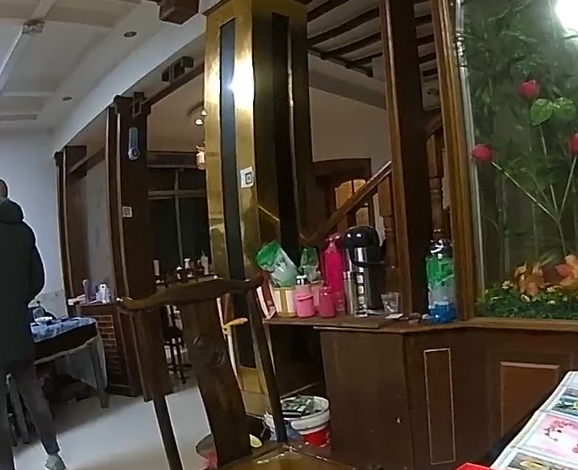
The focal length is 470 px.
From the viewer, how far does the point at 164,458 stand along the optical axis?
2344 millimetres

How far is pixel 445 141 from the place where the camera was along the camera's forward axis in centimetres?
169.7

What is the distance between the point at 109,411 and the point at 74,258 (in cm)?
186.7

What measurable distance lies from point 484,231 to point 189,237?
167.25 inches

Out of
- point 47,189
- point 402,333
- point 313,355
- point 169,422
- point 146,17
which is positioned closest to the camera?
point 169,422

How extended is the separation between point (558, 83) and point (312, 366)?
173.4 cm

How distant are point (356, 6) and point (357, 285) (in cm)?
241.7

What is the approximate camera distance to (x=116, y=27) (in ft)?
10.358

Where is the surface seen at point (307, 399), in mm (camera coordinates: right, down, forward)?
(71, 763, 2117)

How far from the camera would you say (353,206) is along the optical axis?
2273 millimetres

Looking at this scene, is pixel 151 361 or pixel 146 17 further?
pixel 146 17

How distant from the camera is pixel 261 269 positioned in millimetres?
2231

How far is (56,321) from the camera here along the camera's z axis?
11.543 feet

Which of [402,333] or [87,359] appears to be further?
[87,359]

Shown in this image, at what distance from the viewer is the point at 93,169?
440.7 centimetres

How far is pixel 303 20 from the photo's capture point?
100.73 inches

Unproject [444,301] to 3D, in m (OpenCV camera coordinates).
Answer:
(0.570, 0.240, 1.664)

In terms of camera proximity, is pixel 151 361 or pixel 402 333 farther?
pixel 402 333

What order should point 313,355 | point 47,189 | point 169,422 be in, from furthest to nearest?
1. point 47,189
2. point 313,355
3. point 169,422

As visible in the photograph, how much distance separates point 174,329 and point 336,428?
6.949ft

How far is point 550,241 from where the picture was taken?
1478 mm

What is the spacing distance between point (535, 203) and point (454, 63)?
0.633 meters

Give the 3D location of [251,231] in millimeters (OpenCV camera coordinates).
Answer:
(-182, -18, 2318)
